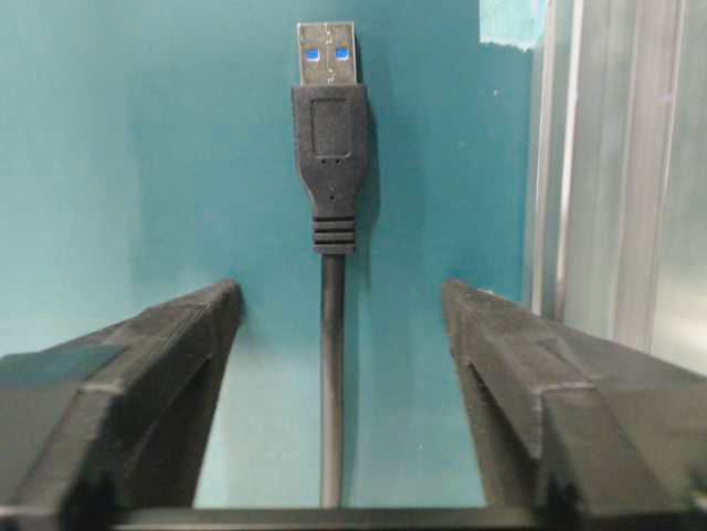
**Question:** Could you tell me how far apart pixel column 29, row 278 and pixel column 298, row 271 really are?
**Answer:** ~63 millimetres

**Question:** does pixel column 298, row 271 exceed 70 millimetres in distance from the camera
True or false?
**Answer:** True.

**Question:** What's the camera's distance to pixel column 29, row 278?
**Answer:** It's 167 millimetres away.

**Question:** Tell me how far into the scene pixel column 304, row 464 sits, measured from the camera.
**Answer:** Its depth is about 181 millimetres.

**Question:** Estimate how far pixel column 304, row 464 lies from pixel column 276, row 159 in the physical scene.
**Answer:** roughly 76 millimetres

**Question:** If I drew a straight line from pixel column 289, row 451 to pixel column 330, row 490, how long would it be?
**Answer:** 14 millimetres or so.

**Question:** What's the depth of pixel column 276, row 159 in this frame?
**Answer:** 159 millimetres from the camera.

